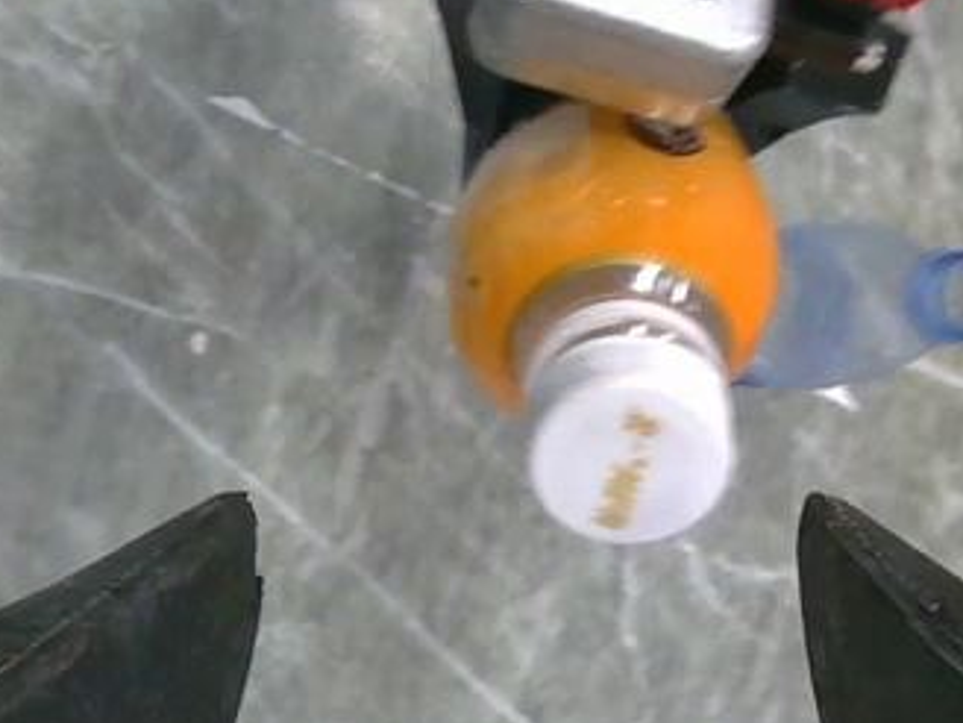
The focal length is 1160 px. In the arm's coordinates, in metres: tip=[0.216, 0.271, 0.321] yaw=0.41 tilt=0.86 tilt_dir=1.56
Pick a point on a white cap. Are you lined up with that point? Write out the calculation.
White cap: at (632, 454)
Spot straight below the gripper: (202, 347)
Gap right in the picture ≈ 0.020 m
Gap up in the picture ≈ 0.006 m (measured parallel to the ground, though from here the point appears below the landing spot)
Picture right, in the arm's axes = (cos(yaw), sin(yaw)) = (cos(0.41), sin(0.41)) = (0.917, 0.399)
Picture up, in the arm's axes = (-sin(yaw), cos(yaw)) = (-0.399, 0.917)
Move = gap right × picture right + gap up × picture up = 0.020 × (0.917, 0.399) + 0.006 × (-0.399, 0.917) = (0.016, 0.013) m
Target = tip + move = (0.216, 0.271) + (0.016, 0.013) = (0.232, 0.284) m
Distance to move = √(0.016² + 0.013²) = 0.021 m
Lined up (within 0.02 m)? 0.021 ≥ 0.02, so no
